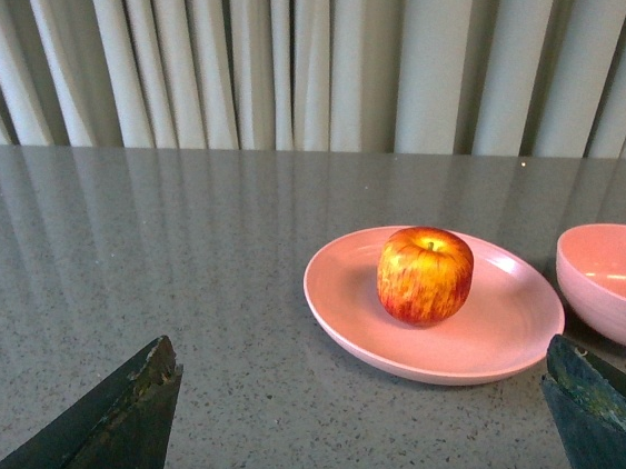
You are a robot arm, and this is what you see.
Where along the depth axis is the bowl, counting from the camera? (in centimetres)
38.3cm.
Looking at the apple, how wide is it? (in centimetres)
6.7cm.
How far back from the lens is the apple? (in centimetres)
30.0cm.
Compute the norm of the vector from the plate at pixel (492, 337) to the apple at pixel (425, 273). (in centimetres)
7.9cm.
